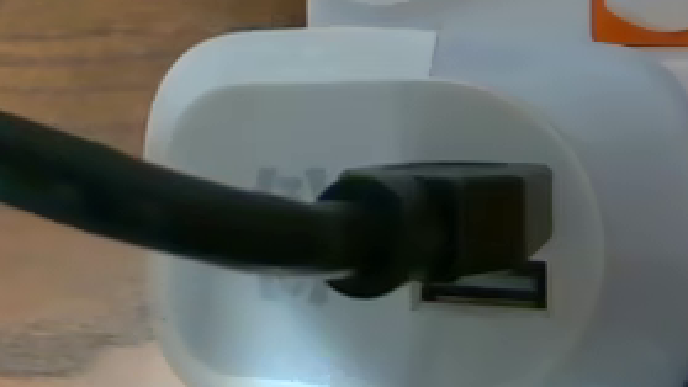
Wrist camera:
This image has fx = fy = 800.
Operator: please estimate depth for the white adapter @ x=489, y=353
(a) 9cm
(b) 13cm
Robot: (a) 9cm
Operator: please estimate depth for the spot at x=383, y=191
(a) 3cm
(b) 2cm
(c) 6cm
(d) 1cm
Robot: (c) 6cm
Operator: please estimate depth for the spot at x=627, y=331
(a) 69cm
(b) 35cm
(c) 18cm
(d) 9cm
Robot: (d) 9cm
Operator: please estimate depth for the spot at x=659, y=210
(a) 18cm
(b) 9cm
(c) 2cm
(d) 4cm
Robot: (b) 9cm
